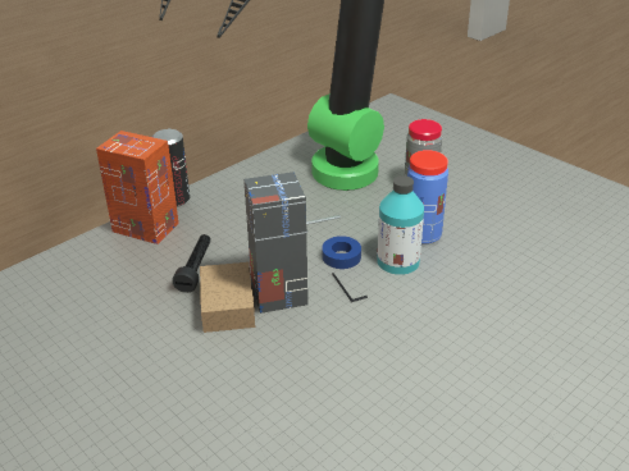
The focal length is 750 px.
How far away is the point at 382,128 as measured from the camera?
1.354 m

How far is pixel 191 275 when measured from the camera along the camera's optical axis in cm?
112.0

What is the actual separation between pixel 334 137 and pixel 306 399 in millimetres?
524

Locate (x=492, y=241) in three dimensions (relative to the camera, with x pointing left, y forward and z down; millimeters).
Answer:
(-293, 1239, 9)

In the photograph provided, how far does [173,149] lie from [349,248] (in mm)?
343

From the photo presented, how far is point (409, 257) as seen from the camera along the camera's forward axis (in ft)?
3.787

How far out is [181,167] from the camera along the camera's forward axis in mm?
1290

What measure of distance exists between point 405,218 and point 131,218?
0.454m

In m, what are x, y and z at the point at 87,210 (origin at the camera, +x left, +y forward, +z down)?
(0.853, 2.801, -0.094)

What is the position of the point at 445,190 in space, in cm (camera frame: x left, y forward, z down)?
(-20.6, 118.3, -7.2)

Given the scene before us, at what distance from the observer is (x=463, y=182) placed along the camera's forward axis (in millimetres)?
1389

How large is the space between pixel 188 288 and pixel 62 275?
0.701 ft

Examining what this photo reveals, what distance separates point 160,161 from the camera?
1189 millimetres

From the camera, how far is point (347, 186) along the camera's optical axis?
1361mm

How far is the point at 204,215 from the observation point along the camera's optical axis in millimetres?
1309

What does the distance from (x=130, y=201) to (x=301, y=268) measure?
330 mm

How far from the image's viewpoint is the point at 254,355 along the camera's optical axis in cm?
103.2
